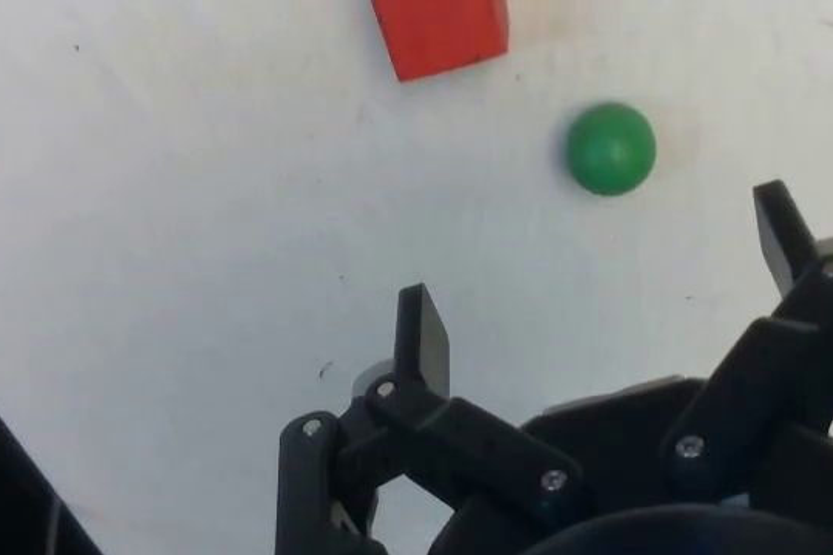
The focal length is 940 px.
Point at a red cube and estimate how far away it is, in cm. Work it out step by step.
Location: (439, 34)
Edges: (385, 40), (507, 40)
Span in the image = 507 − 385 = 122 px
True span ≈ 5.2 cm
Depth = focal length × true span ÷ span in the image = 940 × 5.2 ÷ 122 = 40.1 cm
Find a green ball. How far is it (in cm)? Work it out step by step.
Location: (611, 149)
Edges: (609, 101), (609, 195)
Span in the image = 195 − 101 = 94 px
True span ≈ 4.4 cm
Depth = focal length × true span ÷ span in the image = 940 × 4.4 ÷ 94 = 44.0 cm
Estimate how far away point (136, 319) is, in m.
0.57
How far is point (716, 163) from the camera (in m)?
0.48
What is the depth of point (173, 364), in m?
0.59
